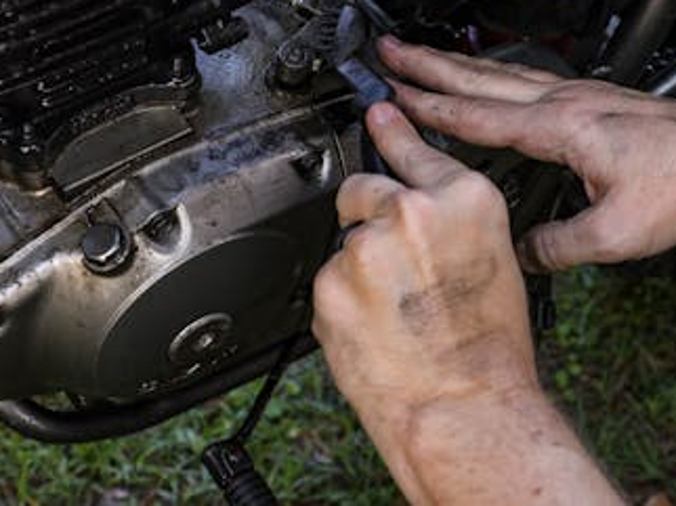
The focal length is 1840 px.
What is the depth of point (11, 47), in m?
0.968
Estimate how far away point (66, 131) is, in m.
1.042
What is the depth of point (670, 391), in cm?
149.4
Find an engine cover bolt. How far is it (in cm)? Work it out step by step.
Pixel: (200, 341)
Endpoints: (171, 360), (231, 322)
Size in the image = sqrt((231 - 171)**2 + (360 - 322)**2) = 71 px
Actual size ~ 4.3 cm
Distance = focal length * actual size / size in the image = 1840 * 4.3 / 71 = 111.4 cm
